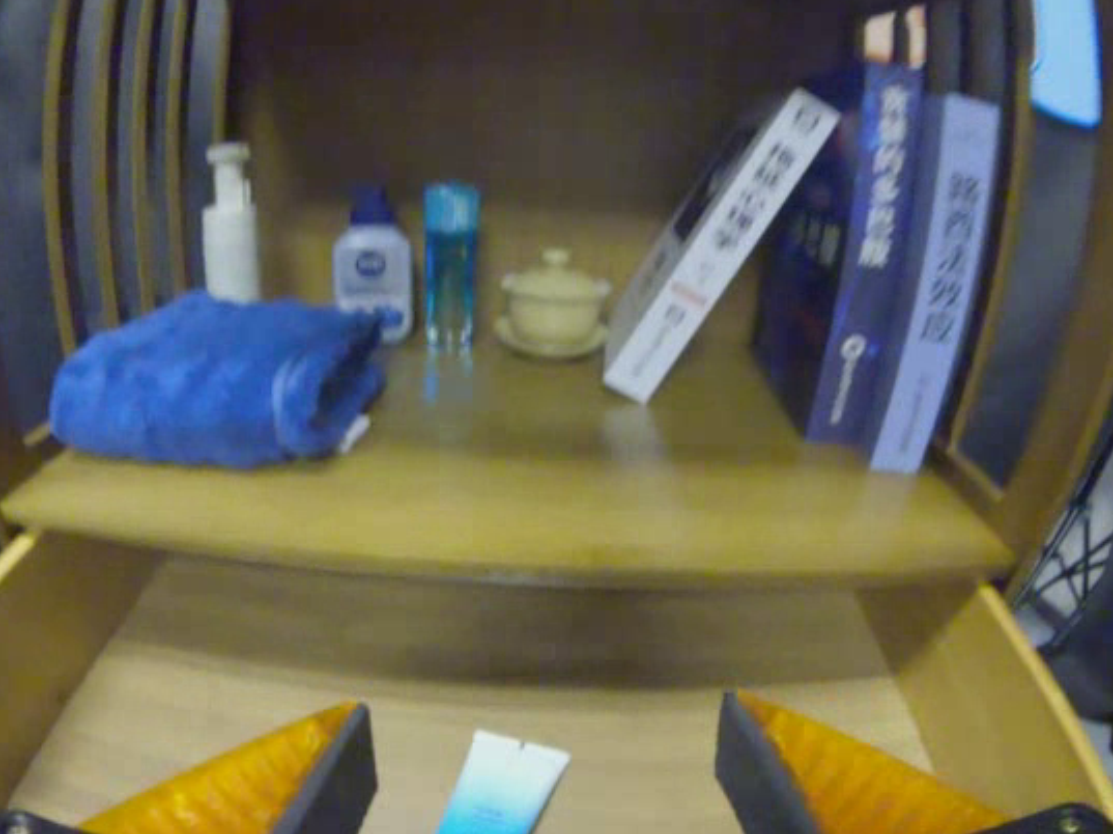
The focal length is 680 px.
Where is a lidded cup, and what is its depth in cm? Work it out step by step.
Position in the image: (554, 303)
Endpoints: (502, 295), (602, 312)
Apparent size = √((602 − 502)² + (312 − 295)²) = 101 px
Actual size ≈ 7.1 cm
Distance from the camera = focal length × actual size / apparent size = 680 × 7.1 / 101 = 47.8 cm
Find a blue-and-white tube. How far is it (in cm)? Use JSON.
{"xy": [486, 828], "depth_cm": 24.3}
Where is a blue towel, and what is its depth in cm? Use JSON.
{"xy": [214, 382], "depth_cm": 29.2}
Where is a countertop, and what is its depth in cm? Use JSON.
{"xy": [541, 501], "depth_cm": 32.0}
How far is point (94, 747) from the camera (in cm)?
25.2
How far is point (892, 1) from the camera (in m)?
0.34
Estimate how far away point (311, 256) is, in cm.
53.8
